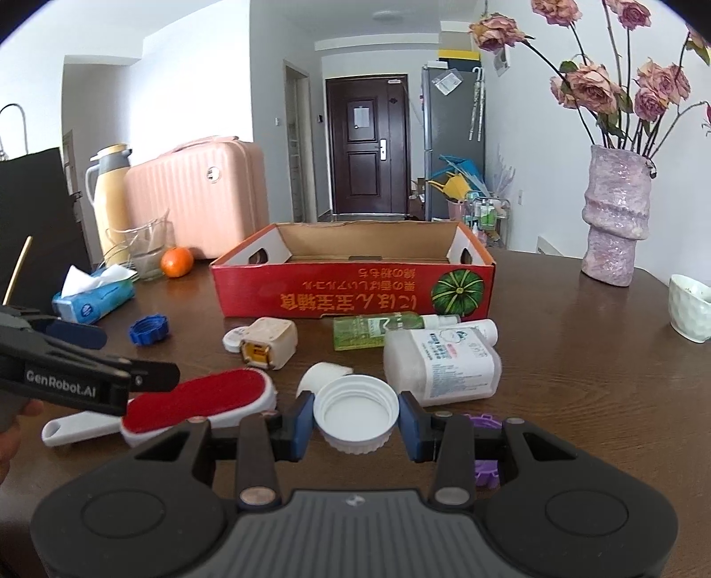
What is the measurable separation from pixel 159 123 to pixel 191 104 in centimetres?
43.8

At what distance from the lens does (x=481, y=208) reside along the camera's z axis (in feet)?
5.86

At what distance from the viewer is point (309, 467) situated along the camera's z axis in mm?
205

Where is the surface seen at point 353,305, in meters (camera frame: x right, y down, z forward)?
(-0.004, -0.018, 0.370)

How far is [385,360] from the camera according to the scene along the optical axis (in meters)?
0.28

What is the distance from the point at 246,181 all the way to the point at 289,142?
10.833ft

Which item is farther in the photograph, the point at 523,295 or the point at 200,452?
the point at 523,295

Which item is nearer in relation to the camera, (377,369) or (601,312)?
(377,369)

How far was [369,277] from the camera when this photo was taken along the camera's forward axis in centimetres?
34.9

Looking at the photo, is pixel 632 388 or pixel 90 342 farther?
pixel 632 388

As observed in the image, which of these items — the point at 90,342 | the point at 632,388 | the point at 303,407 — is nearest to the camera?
the point at 303,407

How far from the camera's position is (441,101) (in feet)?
7.89

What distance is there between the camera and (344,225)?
0.55 metres

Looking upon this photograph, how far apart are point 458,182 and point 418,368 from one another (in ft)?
8.44

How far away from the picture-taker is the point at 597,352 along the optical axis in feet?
0.97

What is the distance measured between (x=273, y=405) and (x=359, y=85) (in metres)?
4.90

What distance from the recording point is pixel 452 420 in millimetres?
93

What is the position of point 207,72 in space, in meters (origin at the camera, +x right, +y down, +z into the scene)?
(-1.349, -2.256, 2.128)

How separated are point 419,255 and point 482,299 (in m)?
0.23

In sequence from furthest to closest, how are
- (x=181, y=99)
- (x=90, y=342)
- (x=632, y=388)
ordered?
(x=181, y=99) > (x=632, y=388) > (x=90, y=342)

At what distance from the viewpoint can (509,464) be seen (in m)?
0.07

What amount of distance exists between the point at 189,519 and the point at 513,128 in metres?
2.26

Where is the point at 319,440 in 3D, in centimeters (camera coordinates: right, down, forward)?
(-2.7, 8.5, 22.6)
